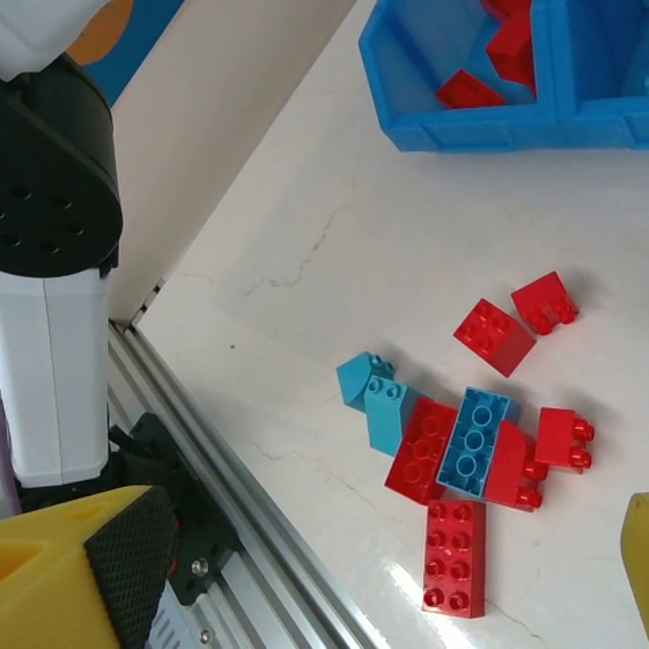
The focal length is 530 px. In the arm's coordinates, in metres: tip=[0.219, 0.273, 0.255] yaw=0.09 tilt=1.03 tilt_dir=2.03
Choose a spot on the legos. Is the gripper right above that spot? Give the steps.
Legos: at (472, 436)
Going straight down, the gripper lands at: (630, 563)
Gap right in the picture ≈ -0.078 m
Gap up in the picture ≈ 0.074 m
Picture right, in the arm's axes = (cos(yaw), sin(yaw)) = (cos(0.09), sin(0.09)) = (0.996, 0.090)
Picture up, in the arm's axes = (-sin(yaw), cos(yaw)) = (-0.090, 0.996)
Move = gap right × picture right + gap up × picture up = -0.078 × (0.996, 0.090) + 0.074 × (-0.090, 0.996) = (-0.084, 0.067) m
Target = tip + move = (0.219, 0.273) + (-0.084, 0.067) = (0.135, 0.340) m
Distance to move = √((-0.084)² + 0.067²) = 0.107 m
Lined up (within 0.02 m)? 0.107 ≥ 0.02, so no
